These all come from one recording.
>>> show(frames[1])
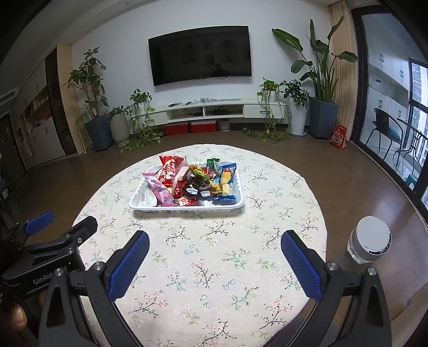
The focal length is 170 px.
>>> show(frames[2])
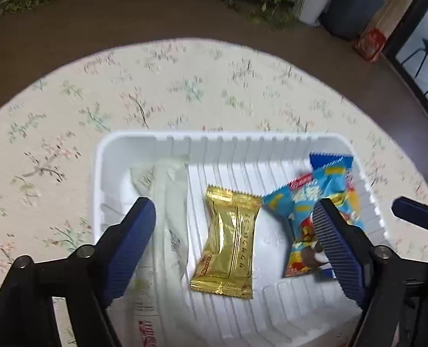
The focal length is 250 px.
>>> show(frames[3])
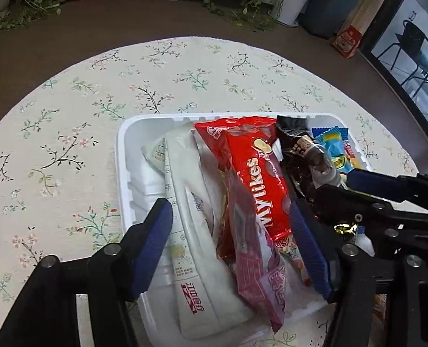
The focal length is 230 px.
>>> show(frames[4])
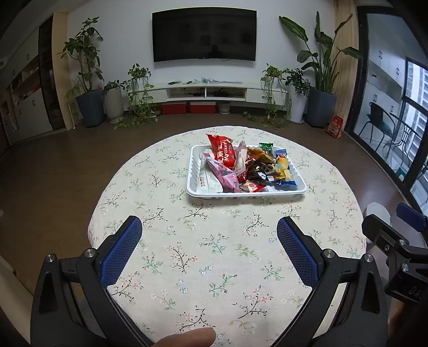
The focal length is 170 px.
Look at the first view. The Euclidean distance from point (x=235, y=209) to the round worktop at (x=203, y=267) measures 0.16 m.
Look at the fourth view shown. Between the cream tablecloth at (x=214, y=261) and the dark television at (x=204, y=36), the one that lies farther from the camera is the dark television.
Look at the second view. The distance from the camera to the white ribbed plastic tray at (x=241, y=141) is 0.24 m.
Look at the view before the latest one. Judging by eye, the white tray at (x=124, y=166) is 0.18 m from the camera.
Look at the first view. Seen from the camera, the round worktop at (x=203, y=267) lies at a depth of 0.26 m.
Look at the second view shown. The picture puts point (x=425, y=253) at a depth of 0.27 m.
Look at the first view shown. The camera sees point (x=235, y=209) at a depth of 0.38 m.
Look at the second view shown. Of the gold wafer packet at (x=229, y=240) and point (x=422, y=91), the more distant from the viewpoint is point (x=422, y=91).
